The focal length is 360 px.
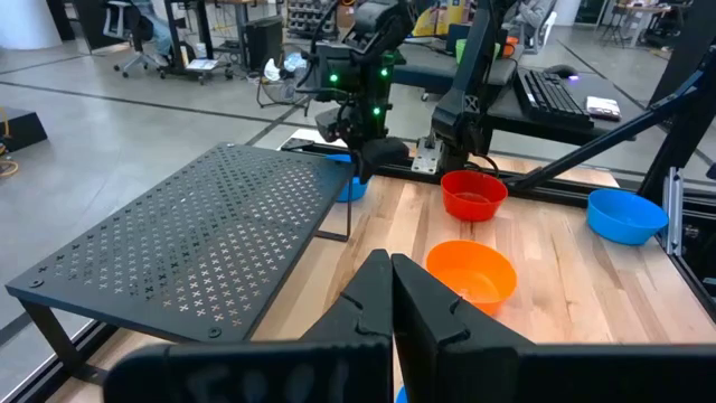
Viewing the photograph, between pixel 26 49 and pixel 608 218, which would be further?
pixel 26 49

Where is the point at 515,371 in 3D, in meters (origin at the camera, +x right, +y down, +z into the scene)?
(0.016, 0.018, 0.038)

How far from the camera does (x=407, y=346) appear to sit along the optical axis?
0.08 meters

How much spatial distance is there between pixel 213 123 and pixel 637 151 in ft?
11.92

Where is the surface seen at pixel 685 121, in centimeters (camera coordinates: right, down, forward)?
(56.2, -14.5, 62.2)

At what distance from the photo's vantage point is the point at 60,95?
3.56 m

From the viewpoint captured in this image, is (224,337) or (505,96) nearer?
(224,337)

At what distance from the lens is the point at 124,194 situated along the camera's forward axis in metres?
2.23

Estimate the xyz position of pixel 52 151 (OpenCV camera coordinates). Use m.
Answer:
(-2.268, -0.391, 2.631)

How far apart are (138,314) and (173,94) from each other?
4.12 meters

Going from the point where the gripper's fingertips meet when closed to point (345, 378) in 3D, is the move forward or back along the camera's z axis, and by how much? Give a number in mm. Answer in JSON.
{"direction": "back", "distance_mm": 73}

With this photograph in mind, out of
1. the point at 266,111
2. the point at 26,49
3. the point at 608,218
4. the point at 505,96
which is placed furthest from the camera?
the point at 26,49

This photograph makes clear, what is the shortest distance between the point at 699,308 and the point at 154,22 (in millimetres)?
4899

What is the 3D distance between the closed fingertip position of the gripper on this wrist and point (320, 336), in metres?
0.05

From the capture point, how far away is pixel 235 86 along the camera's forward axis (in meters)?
4.13

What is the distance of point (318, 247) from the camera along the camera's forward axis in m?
0.57

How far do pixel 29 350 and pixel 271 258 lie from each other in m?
1.56

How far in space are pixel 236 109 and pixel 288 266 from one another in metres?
3.52

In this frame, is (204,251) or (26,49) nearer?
(204,251)

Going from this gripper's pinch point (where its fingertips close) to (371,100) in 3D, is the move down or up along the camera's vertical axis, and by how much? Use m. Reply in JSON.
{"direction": "up", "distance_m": 0.176}

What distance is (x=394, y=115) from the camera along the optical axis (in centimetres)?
349.9

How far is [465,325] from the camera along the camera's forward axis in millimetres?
64

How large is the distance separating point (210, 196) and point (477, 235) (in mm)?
420

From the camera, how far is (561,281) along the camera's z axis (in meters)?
0.53

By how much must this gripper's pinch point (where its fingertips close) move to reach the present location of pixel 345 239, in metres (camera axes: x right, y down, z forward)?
(-0.036, 0.036, 0.480)

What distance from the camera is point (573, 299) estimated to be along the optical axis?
497 millimetres

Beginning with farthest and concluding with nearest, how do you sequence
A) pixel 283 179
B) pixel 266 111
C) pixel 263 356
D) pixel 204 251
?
pixel 266 111, pixel 283 179, pixel 204 251, pixel 263 356
